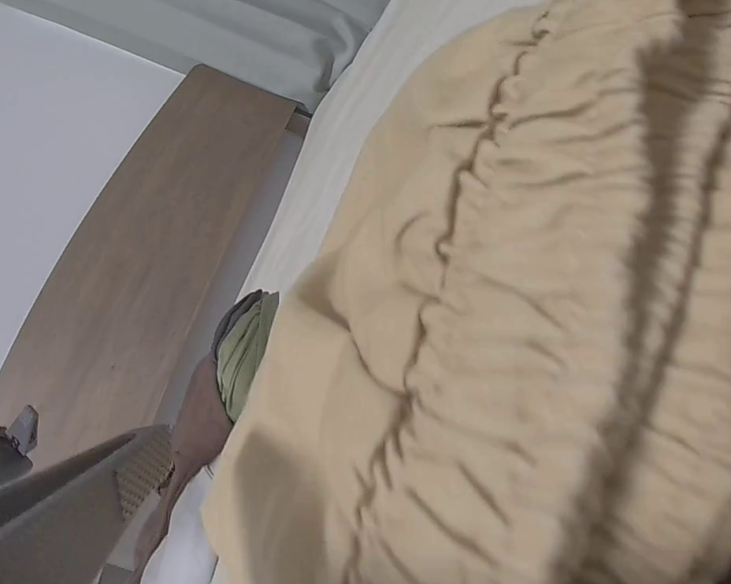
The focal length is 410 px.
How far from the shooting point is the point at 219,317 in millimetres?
1016

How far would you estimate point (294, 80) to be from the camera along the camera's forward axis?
3.833 feet

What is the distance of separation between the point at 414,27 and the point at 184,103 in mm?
988

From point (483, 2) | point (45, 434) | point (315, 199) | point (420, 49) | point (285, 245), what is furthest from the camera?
point (45, 434)

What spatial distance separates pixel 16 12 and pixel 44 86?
0.45 metres

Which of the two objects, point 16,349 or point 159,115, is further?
point 159,115

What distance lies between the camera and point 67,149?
3.306ft

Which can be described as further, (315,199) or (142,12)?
(142,12)

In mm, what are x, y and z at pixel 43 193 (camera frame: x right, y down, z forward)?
(-918, -251, 950)

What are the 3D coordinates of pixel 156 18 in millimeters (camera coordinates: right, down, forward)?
(-671, -844, 1021)

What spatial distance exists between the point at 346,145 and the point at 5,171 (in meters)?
1.10

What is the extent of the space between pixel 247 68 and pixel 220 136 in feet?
0.80

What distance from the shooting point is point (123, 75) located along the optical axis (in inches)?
44.96

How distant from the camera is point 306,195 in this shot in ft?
2.21

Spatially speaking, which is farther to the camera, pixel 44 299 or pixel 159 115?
pixel 159 115

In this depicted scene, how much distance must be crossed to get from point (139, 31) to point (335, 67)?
68.0cm

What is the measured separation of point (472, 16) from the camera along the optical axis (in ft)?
0.82

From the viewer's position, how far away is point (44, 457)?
0.75m

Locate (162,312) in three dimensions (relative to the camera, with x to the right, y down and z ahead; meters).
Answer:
(-0.500, 0.060, 0.956)

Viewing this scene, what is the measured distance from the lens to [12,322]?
838mm

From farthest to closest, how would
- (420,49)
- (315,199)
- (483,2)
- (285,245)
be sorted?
1. (285,245)
2. (315,199)
3. (420,49)
4. (483,2)

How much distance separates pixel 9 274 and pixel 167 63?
2.794 ft

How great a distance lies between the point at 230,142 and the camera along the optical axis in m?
1.17
